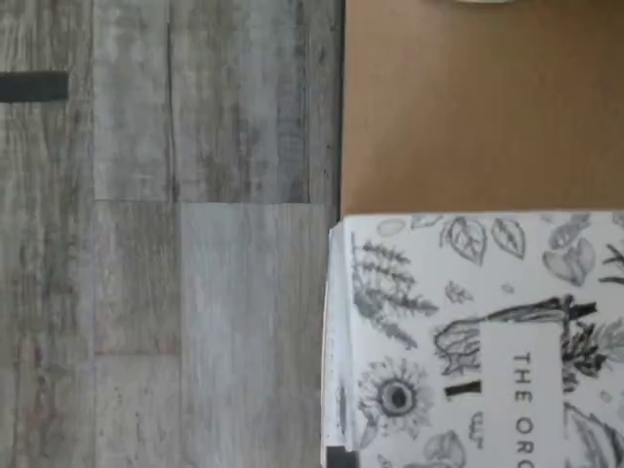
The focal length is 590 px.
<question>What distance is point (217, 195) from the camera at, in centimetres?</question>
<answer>It's about 37.5 cm away.</answer>
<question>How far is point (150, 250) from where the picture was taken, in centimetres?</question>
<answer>About 37.4 cm.</answer>
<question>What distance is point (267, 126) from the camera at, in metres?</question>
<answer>Close to 0.375 m.</answer>
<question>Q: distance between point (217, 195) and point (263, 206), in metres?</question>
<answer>That's roughly 0.030 m.</answer>
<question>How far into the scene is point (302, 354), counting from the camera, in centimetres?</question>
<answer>It's about 38.0 cm away.</answer>
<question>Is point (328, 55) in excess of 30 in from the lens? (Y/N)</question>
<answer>N</answer>
